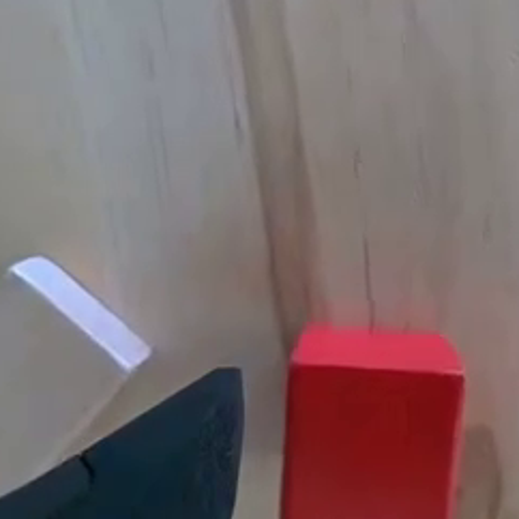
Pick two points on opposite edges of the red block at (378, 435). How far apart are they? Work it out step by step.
True span ≈ 2.9 cm
Edges: (285, 430), (461, 440)
Apparent span = √((461 − 285)² + (440 − 430)²) = 176 px
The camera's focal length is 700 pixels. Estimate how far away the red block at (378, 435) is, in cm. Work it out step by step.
Depth = focal length × true span / apparent span = 700 × 2.9 / 176 = 11.5 cm
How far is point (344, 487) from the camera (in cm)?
11.6
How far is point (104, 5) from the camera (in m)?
0.135
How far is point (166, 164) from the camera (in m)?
0.139
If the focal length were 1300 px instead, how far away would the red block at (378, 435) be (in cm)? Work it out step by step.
Depth = focal length × true span / apparent span = 1300 × 2.9 / 176 = 21.4 cm
